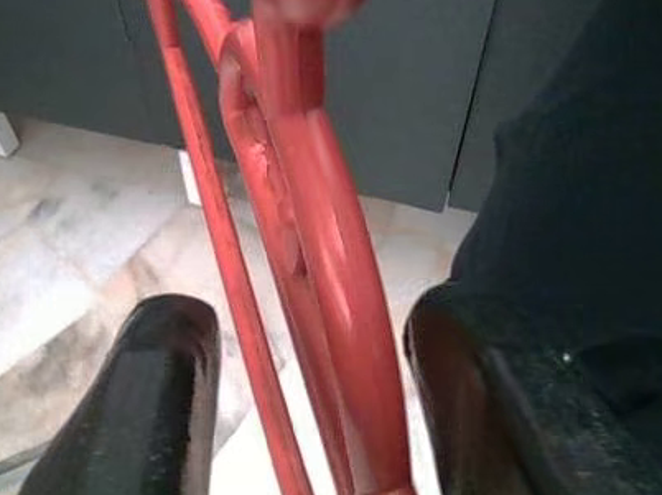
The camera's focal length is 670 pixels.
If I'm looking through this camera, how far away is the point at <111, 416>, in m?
I'd say 0.063 m.

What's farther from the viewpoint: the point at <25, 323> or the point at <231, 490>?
Looks like the point at <25, 323>.

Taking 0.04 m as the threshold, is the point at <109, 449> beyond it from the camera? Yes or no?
yes

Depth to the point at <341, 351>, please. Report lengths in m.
The depth is 0.079 m.

